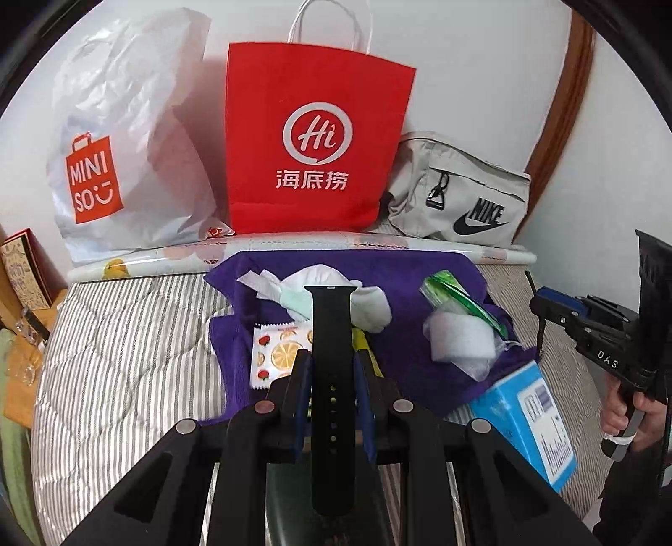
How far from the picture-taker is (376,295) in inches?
9.04

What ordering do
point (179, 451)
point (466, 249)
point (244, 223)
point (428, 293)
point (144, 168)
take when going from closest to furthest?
point (179, 451), point (144, 168), point (428, 293), point (244, 223), point (466, 249)

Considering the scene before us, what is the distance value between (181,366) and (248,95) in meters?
0.30

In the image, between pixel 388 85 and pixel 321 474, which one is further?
pixel 388 85

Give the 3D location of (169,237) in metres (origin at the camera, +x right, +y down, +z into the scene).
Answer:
(-0.202, -0.066, 0.269)

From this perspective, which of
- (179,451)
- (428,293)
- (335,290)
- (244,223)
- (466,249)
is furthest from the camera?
(466,249)

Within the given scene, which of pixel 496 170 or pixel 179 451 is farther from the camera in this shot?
pixel 496 170

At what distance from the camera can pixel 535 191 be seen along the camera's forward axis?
1.660 ft

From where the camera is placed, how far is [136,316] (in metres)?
0.24

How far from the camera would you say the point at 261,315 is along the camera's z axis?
0.856 feet

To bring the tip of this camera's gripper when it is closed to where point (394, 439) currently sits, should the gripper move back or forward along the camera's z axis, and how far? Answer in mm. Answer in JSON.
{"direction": "back", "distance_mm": 62}

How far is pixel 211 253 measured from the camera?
0.927 ft

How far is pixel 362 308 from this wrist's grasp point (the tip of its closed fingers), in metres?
0.11

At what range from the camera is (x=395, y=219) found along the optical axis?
0.42 m

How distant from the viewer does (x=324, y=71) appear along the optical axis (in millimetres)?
212

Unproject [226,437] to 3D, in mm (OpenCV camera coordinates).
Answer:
(-31, 43, 62)

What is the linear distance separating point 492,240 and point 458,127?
0.24m

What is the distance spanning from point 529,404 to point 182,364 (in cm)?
35.6

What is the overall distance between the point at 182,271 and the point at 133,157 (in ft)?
0.50

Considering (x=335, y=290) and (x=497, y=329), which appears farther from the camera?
(x=497, y=329)

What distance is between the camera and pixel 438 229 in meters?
0.39

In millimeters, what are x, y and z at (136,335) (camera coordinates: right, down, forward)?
(-220, 50, 226)

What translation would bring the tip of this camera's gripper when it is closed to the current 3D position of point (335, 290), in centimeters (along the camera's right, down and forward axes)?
(0.2, -3.5, 2.3)

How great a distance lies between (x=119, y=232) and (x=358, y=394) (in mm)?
312

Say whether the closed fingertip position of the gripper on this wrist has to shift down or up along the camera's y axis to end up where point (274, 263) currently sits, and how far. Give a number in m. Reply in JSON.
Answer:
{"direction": "up", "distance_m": 0.066}

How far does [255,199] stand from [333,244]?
124mm

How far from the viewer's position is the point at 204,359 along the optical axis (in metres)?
0.23
